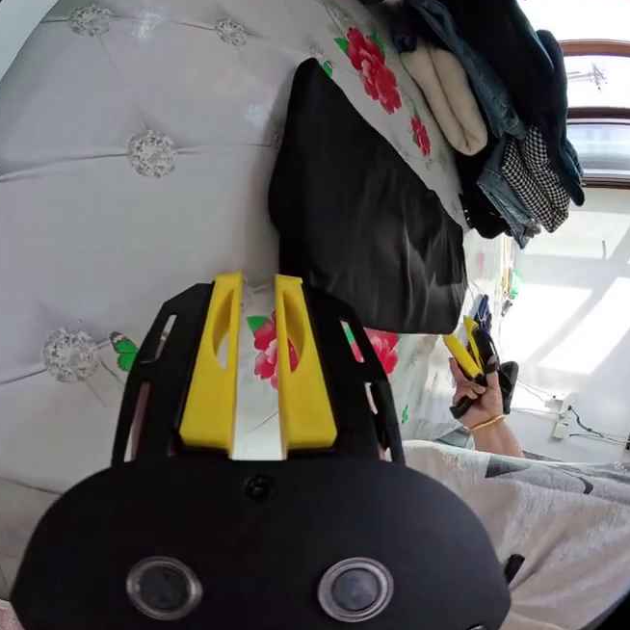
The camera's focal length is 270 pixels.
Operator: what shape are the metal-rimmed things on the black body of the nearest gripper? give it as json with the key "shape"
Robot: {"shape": "circle"}
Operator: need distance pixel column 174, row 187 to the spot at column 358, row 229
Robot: ~0.178m
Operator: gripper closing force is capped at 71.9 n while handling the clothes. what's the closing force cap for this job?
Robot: 71.9 n
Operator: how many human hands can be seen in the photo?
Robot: there is one hand in view.
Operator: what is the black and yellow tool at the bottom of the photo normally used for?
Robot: it's used for gripping and picking things up.
